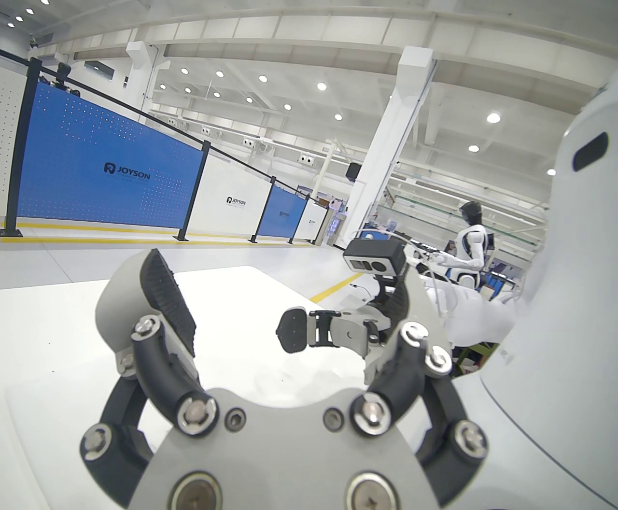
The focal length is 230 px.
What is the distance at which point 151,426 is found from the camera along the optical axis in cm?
27.5

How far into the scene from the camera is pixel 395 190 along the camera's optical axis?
6561 millimetres

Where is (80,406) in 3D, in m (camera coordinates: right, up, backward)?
(-0.260, -0.182, -0.260)

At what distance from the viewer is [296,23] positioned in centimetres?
463.8

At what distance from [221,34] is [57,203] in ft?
20.425

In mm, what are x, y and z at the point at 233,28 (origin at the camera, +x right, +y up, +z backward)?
(-1390, 5439, -5138)

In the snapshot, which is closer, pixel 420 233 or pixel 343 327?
pixel 343 327

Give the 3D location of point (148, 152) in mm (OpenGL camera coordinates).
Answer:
(-1289, 941, -2009)

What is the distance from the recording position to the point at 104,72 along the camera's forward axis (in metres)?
6.714

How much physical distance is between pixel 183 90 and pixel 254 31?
3.914 metres

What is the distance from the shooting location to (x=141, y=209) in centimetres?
218.0

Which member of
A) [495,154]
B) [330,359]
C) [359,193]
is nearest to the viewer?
[330,359]

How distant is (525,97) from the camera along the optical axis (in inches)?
151.18

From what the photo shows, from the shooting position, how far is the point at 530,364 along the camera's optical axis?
200 mm

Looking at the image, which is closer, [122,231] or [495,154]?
[122,231]

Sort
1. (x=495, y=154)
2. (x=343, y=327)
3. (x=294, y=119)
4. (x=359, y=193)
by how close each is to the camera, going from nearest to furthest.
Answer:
1. (x=343, y=327)
2. (x=359, y=193)
3. (x=495, y=154)
4. (x=294, y=119)

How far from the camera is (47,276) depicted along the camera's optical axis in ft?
4.103

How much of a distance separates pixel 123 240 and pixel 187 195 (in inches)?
32.67

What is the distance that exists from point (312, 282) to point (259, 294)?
92.46 inches

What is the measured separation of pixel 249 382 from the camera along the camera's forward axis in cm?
40.8

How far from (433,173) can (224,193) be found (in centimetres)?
615.8

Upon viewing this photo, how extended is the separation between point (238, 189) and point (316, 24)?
4.309 m
